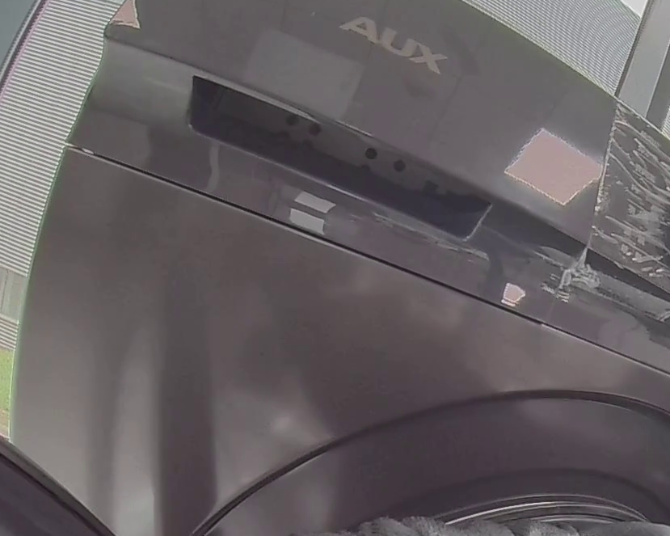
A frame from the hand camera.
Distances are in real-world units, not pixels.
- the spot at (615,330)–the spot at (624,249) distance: 1.5 inches
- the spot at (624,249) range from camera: 6.1 inches
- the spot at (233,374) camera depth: 6.5 inches
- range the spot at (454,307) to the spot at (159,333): 4.5 inches
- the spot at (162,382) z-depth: 6.6 inches
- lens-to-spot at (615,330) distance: 6.4 inches
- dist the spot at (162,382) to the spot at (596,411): 7.7 inches
